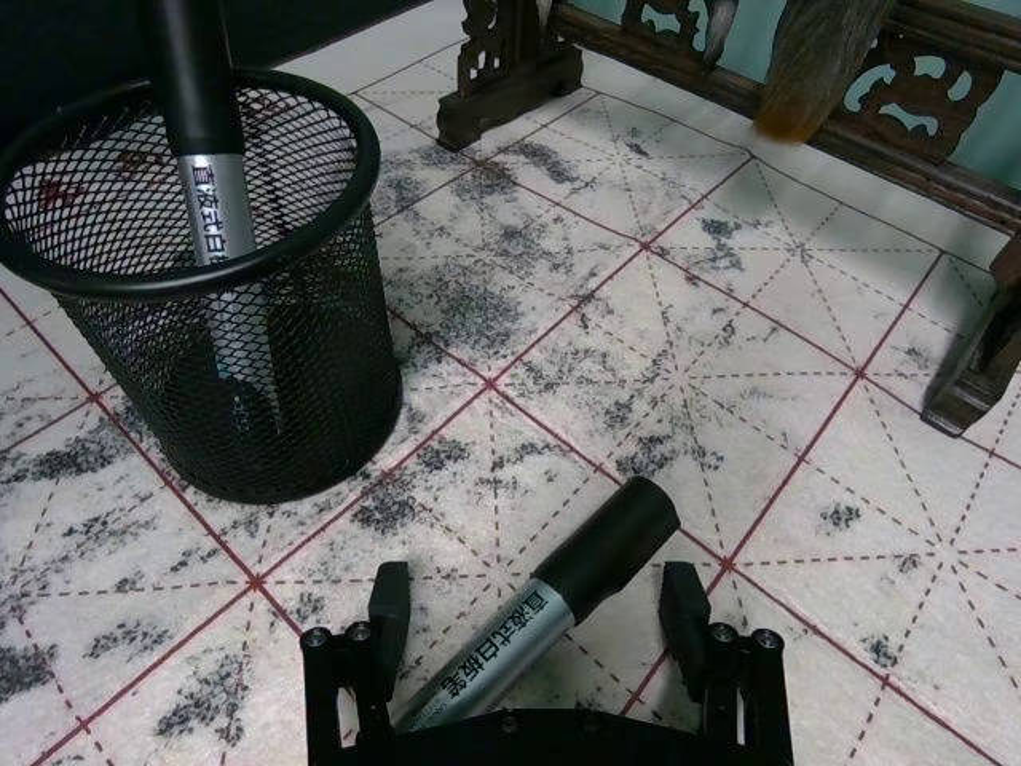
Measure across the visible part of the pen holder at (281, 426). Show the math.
Physical span ~ 7.5 cm
Opposite edges: (59, 304), (380, 275)
Span in the image = sqrt((380 - 59)**2 + (304 - 275)**2) = 322 px
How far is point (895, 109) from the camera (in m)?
0.228
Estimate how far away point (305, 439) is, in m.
0.182
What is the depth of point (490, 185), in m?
0.304
